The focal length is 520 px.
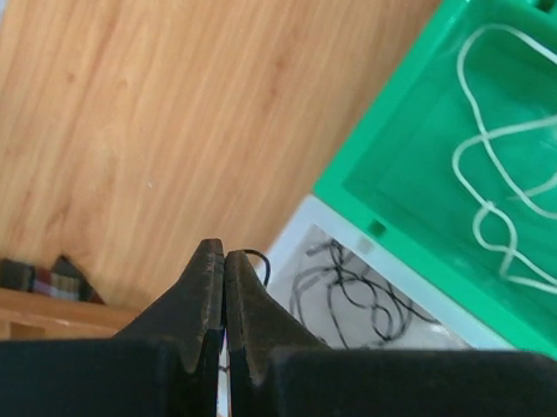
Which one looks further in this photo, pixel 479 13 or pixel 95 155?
pixel 95 155

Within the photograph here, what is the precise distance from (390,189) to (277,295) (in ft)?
0.289

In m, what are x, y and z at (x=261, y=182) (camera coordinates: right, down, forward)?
(-0.012, -0.017, 0.340)

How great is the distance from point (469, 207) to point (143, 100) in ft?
0.753

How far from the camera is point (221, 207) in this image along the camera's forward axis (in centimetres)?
35.1

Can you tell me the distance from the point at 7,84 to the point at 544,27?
39.4cm

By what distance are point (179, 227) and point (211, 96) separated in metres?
0.094

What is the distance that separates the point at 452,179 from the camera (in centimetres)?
29.4

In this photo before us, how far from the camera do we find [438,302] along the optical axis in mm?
226

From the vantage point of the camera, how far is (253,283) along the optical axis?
0.114 metres

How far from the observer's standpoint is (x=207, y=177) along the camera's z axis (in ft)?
1.159

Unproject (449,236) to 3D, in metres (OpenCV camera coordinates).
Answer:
(0.092, 0.015, 0.293)

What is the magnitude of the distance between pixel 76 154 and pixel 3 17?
14.6 cm

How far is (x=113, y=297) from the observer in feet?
1.264

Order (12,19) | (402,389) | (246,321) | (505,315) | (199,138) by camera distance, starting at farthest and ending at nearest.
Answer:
1. (12,19)
2. (199,138)
3. (505,315)
4. (246,321)
5. (402,389)

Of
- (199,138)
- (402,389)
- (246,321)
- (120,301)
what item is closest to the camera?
(402,389)

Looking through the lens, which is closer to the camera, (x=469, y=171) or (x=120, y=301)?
(x=469, y=171)

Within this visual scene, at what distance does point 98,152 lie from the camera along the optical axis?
1.267 feet

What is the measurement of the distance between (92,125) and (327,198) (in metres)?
0.229

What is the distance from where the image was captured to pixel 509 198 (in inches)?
11.21

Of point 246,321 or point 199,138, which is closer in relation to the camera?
point 246,321

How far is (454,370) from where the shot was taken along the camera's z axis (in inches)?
1.40

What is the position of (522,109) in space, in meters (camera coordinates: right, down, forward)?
(0.124, -0.051, 0.277)
